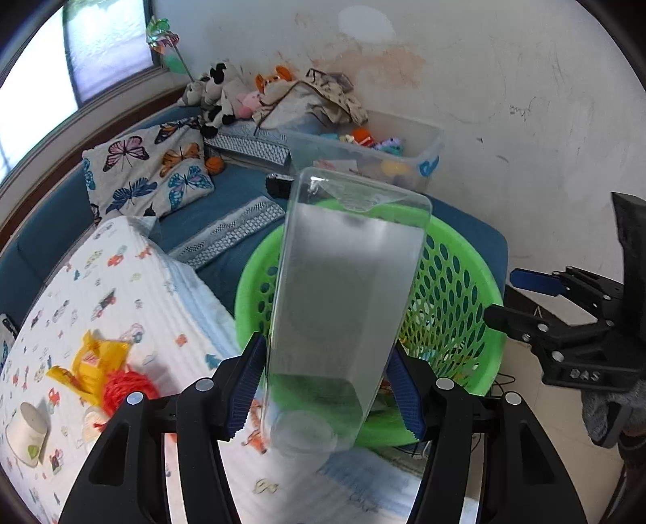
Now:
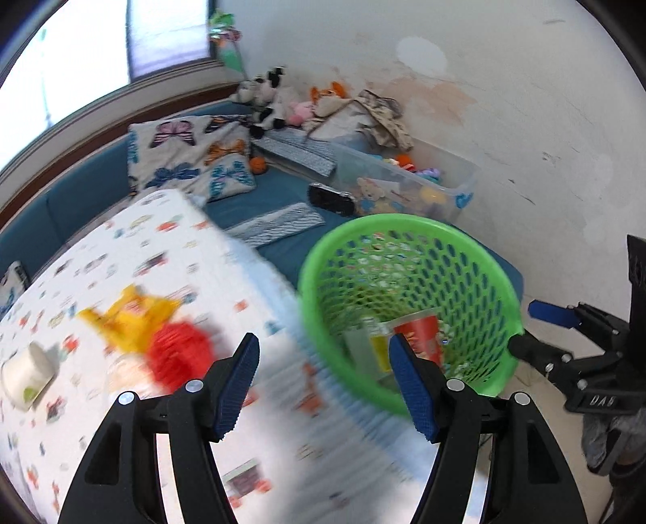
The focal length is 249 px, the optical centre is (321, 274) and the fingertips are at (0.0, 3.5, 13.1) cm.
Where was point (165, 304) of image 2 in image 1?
[118, 348]
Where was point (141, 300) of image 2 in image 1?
[97, 348]
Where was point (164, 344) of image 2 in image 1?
[113, 396]
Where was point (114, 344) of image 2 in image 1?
[83, 395]
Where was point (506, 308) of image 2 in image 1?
[484, 295]
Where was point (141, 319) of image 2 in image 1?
[97, 369]
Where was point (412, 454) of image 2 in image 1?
[374, 482]
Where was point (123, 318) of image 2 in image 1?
[84, 370]
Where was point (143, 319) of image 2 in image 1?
[98, 370]
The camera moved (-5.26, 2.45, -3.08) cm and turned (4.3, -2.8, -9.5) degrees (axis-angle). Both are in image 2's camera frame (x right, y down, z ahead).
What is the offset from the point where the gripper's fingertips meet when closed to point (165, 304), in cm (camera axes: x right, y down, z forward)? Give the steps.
In image 1: (118, 348)
Lens distortion: too large to triangulate
Estimated depth ≈ 22.0 cm
Right of the camera ≈ -16.2 cm
Down from the camera ≈ 3.1 cm
Offset = (right, down, depth) - fingertips = (-16.2, 3.1, 22.0) - (0.0, 3.5, 13.1) = (-16.2, -0.4, 8.9) cm
If I closed now, would that point be between the fingertips? no
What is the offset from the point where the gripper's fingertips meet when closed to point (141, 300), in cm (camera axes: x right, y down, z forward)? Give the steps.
In image 1: (97, 348)
Lens distortion: too large to triangulate
Estimated depth ≈ 21.8 cm
Right of the camera ≈ -19.6 cm
Down from the camera ≈ 2.9 cm
Offset = (right, down, depth) - fingertips = (-19.6, 2.9, 21.8) - (0.0, 3.5, 13.1) = (-19.6, -0.6, 8.7) cm
If I closed now, would that point be between the fingertips? no
